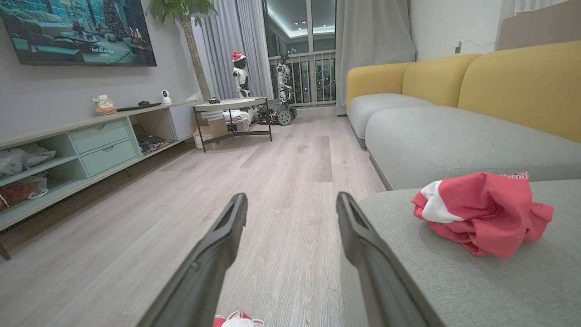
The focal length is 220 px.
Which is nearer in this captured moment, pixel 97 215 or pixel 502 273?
pixel 502 273

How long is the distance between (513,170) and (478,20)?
1.788m

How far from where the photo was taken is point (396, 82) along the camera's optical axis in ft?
8.405

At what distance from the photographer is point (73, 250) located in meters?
1.019

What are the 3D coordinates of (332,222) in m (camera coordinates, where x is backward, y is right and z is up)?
(-1.017, 0.188, -0.263)

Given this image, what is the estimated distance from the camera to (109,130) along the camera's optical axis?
1512mm

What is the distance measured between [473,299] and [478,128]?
87.7cm

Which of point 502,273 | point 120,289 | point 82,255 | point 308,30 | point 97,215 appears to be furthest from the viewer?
point 308,30

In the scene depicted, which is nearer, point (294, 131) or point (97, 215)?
point (97, 215)

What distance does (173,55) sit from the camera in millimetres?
2590

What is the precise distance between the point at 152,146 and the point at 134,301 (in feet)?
5.030

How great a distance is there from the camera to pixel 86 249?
101.9 cm

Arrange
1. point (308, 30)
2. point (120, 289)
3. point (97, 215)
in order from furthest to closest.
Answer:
point (308, 30) > point (97, 215) > point (120, 289)

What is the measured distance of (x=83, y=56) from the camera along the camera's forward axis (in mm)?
1584

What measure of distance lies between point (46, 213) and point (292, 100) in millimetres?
3068

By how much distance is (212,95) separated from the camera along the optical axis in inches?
123.92

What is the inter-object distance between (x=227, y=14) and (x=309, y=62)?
1383 millimetres

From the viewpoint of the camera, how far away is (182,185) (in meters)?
1.590

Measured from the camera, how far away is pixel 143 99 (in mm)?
2185

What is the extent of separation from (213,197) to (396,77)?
2.356 metres

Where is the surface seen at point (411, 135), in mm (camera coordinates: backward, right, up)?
(-960, 514, 120)

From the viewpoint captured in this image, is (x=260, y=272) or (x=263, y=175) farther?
(x=263, y=175)

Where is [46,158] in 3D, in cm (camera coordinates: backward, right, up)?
(-126.4, -140.6, 3.3)
